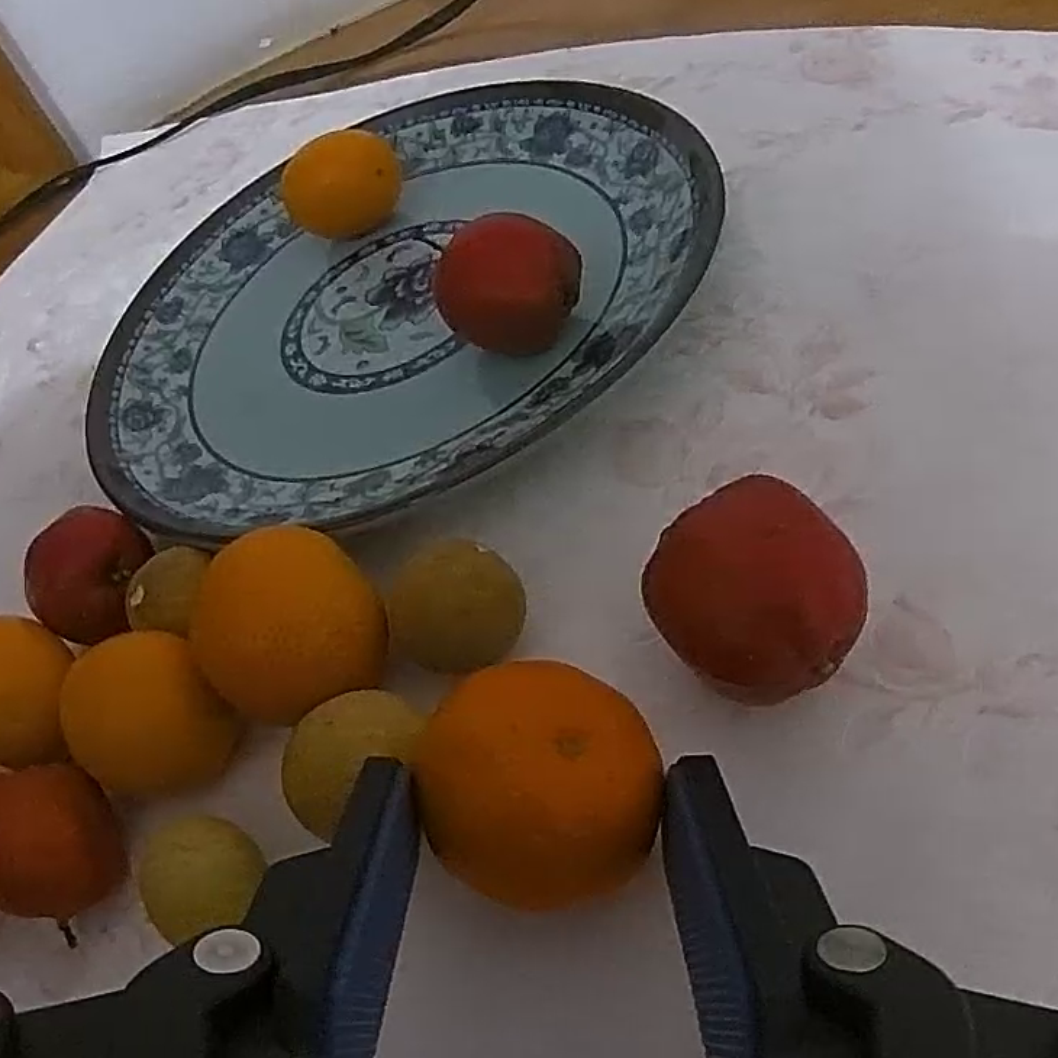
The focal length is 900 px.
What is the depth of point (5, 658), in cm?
16.0
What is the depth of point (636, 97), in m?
0.22
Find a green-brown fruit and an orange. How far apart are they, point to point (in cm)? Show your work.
Green-brown fruit: pixel (458, 603), depth ≈ 14.6 cm
Orange: pixel (539, 773), depth ≈ 11.1 cm
Gap in the image plane ≈ 2.4 cm
Depth gap = 14.6 − 11.1 = 3.5 cm
Straight-line distance = √(gap in the image plane² + depth gap²) = √(2.4² + 3.5²) = 4.2 cm
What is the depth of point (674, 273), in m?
0.18
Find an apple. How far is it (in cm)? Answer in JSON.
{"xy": [80, 564], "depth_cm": 17.2}
